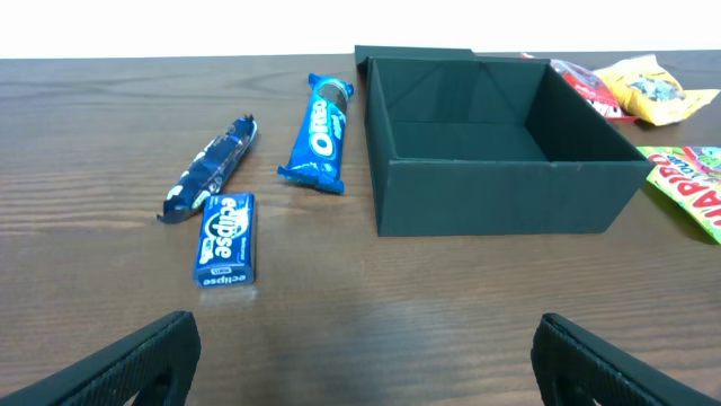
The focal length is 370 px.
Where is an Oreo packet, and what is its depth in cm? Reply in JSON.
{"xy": [204, 178], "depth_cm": 31.0}
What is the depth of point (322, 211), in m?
0.323
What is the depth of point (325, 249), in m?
0.292
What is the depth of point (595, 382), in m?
0.070
